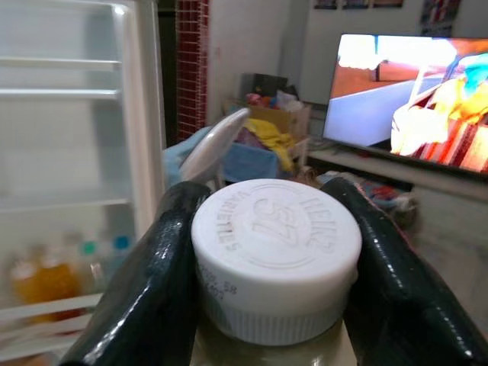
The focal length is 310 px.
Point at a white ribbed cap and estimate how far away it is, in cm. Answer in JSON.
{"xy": [277, 245], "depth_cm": 6.2}
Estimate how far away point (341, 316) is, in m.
0.071
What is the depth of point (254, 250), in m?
0.061
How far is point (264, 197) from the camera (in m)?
0.075
